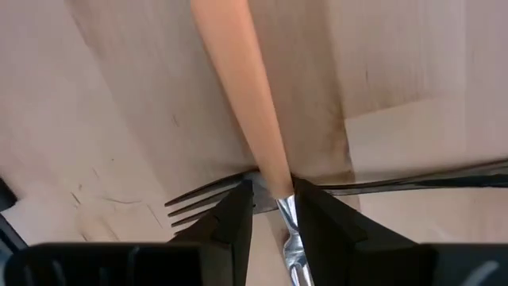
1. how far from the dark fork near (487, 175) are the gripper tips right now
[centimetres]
approx 8.3 centimetres
